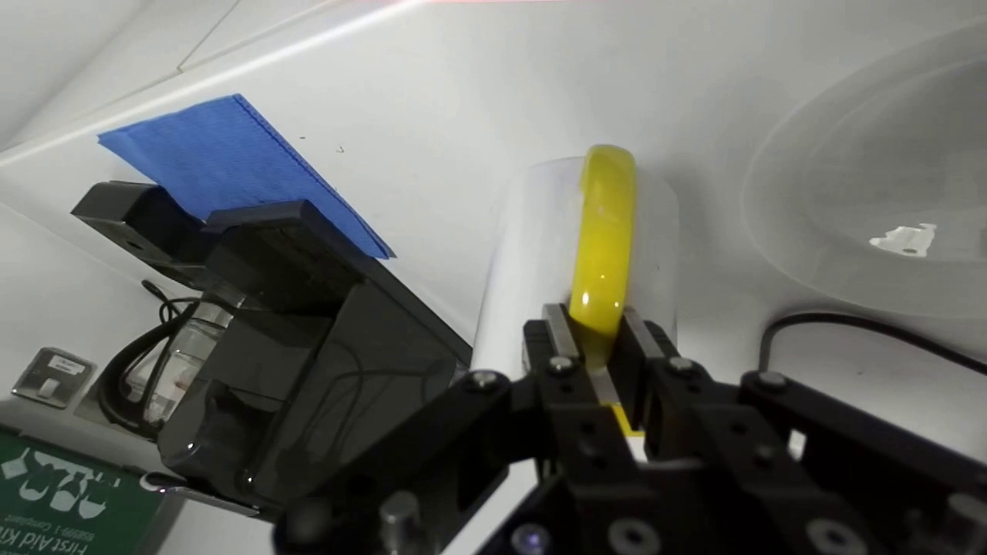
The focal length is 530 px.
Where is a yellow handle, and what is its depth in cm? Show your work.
Pixel: (608, 183)
Opposite edges: (592, 367), (612, 146)
Size in pixels = sqrt((612 - 592)^2 + (367 - 146)^2) = 222 px
Real size: about 7.2 cm
Depth = focal length * real size / size in pixels = 530 * 7.2 / 222 = 17.2 cm
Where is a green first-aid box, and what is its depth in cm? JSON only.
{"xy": [77, 507], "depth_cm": 84.3}
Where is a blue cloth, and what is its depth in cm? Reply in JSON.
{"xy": [210, 151], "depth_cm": 45.2}
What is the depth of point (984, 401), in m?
0.379
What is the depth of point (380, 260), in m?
0.534
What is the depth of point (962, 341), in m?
0.333
